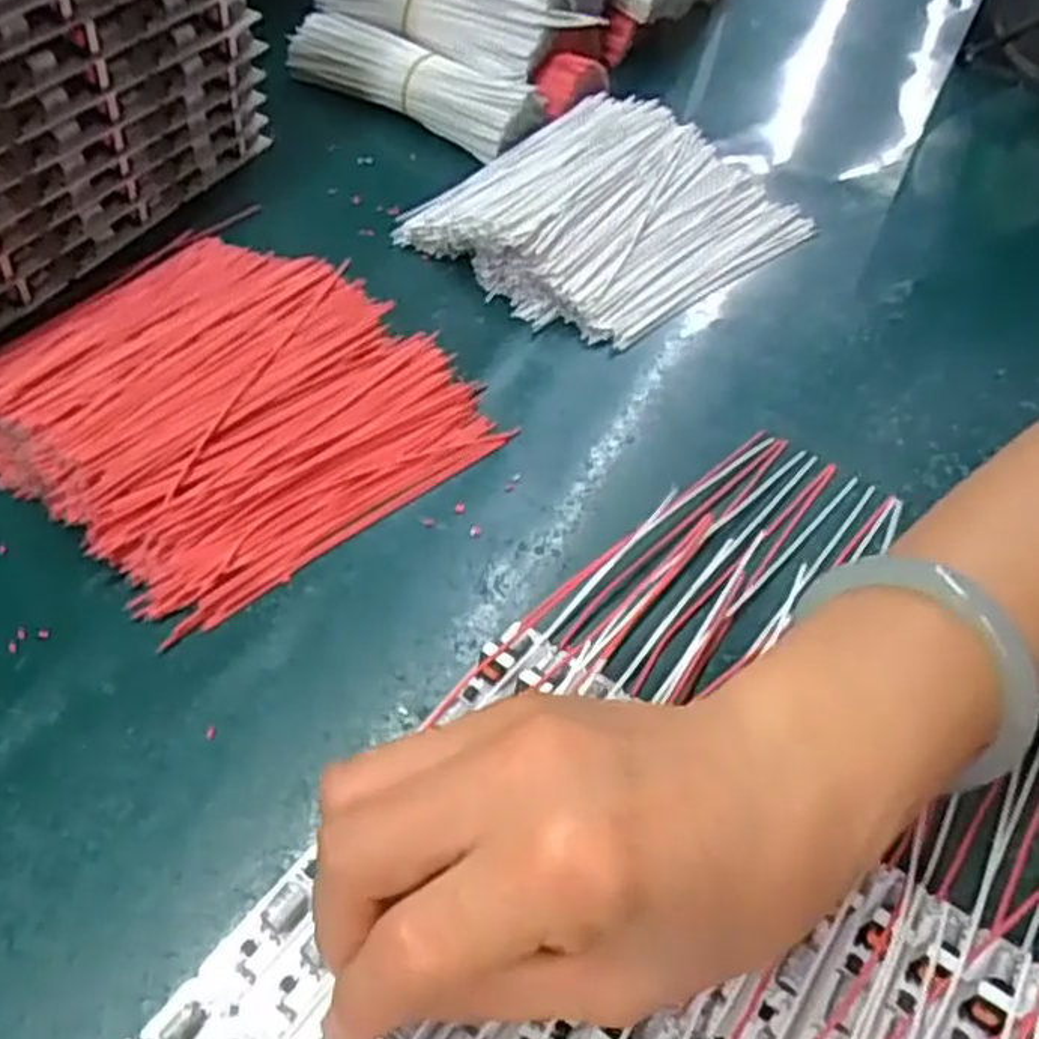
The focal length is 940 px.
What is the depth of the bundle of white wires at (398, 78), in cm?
52.1
